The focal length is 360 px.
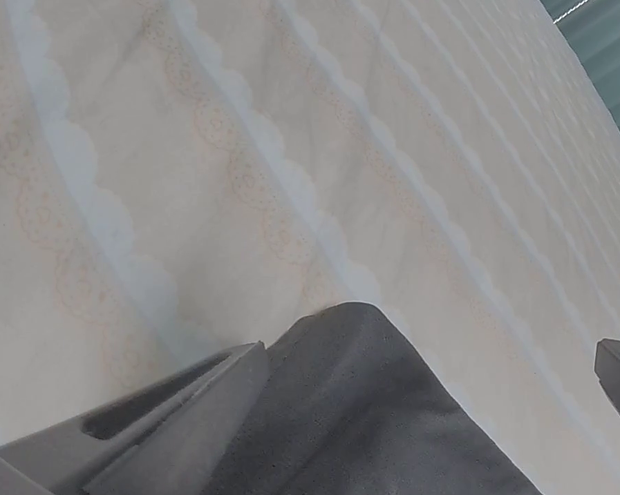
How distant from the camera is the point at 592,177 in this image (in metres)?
0.415

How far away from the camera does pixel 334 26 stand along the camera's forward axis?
222 mm

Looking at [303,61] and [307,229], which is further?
[303,61]

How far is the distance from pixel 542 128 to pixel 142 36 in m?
0.422

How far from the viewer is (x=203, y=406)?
8.1 cm

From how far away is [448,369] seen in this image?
18.7 cm

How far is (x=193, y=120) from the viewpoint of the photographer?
157mm

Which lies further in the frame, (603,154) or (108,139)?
(603,154)

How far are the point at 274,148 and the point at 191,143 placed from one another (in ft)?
0.129

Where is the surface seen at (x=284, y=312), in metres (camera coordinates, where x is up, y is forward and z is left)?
(-0.027, 0.156, 0.011)

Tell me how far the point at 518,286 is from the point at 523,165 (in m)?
0.140

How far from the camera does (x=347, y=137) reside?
0.652 feet

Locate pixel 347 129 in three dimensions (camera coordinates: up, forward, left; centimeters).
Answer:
(6.7, 20.1, -2.0)

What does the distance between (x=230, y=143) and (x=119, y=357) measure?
0.097 metres

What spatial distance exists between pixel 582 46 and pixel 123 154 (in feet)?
4.733

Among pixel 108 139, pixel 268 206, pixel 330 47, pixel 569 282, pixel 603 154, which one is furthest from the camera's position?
pixel 603 154

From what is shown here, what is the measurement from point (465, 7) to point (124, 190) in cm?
44.2

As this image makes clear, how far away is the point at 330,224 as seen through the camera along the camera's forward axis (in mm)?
178

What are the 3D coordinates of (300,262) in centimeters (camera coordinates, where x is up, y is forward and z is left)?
(-0.7, 16.5, 0.4)

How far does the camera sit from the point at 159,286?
136mm

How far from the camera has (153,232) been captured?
13.9cm

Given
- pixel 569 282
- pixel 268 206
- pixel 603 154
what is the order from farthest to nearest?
pixel 603 154 → pixel 569 282 → pixel 268 206

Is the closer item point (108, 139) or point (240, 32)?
point (108, 139)
